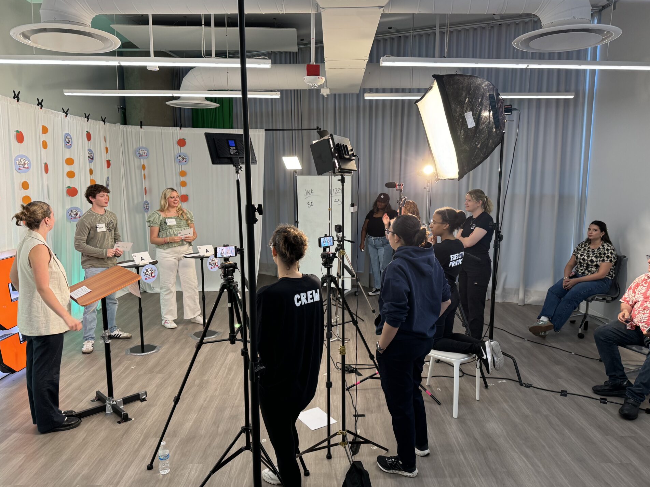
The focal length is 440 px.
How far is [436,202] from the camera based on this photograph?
595 cm

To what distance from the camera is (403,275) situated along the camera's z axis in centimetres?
207

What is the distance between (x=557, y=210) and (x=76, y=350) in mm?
5499

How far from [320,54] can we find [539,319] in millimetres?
4693

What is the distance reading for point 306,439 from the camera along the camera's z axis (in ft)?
8.77

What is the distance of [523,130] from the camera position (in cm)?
547

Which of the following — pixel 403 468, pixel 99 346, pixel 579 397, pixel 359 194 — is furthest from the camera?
pixel 359 194

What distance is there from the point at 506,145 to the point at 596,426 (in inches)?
147

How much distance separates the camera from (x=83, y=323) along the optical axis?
4089mm

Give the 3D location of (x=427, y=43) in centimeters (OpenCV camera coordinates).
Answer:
(139, -270, 592)

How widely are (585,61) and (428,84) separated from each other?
2.08 metres

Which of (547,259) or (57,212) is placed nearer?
(57,212)

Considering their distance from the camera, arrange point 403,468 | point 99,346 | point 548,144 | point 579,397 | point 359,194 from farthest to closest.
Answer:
point 359,194 → point 548,144 → point 99,346 → point 579,397 → point 403,468

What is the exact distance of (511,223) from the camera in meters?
5.63

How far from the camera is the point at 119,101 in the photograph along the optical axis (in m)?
6.50

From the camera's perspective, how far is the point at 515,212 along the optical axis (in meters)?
5.60

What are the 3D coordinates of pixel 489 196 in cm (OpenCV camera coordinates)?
(213, -61, 566)

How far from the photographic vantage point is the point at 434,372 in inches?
142

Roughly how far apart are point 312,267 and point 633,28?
14.6ft

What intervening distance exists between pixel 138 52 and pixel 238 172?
5371 mm

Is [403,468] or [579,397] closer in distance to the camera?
[403,468]

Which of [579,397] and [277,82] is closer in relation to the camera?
[579,397]

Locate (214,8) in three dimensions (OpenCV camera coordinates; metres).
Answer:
(-0.87, -1.85, 3.48)
